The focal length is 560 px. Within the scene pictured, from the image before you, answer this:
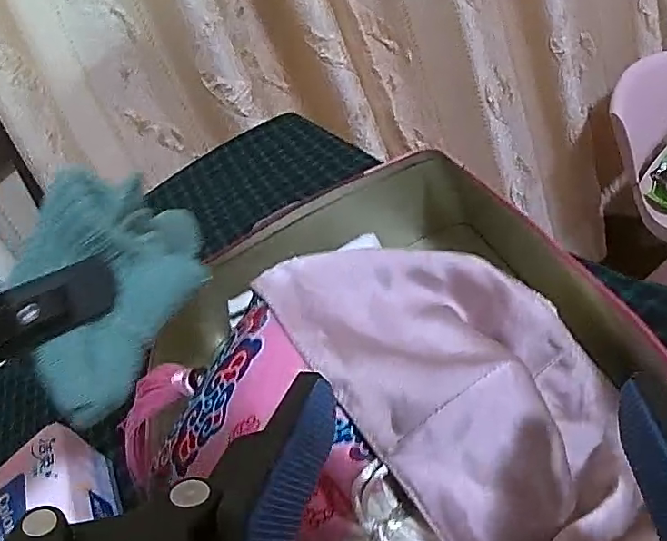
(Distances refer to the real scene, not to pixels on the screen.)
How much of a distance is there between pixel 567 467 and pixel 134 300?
0.152 metres

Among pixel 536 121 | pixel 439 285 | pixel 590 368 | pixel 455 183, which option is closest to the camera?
pixel 590 368

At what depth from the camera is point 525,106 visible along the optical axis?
87.2cm

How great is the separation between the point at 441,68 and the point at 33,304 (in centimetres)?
72.1

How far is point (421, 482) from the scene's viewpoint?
0.150 m

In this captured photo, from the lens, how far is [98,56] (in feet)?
2.157

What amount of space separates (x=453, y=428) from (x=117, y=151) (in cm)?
68.7

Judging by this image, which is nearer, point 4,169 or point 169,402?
point 169,402

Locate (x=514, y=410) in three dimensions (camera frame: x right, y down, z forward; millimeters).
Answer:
(52, 42, 155)

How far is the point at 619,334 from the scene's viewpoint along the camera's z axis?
0.564ft

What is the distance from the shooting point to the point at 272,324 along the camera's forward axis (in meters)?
0.186

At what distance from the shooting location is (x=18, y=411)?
1.305 feet

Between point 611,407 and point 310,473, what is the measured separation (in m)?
0.116

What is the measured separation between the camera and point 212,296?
1.035 ft

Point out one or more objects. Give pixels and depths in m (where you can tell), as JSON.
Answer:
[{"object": "pink printed pack", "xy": [223, 398], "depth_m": 0.178}, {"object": "red-rimmed box", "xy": [479, 187], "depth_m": 0.268}, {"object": "tissue pack", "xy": [43, 495]}]

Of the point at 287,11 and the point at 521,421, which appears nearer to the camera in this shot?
the point at 521,421

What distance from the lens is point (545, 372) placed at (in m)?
0.179

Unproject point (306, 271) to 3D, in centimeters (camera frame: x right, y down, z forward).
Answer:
(-1.0, 0.1, 20.1)
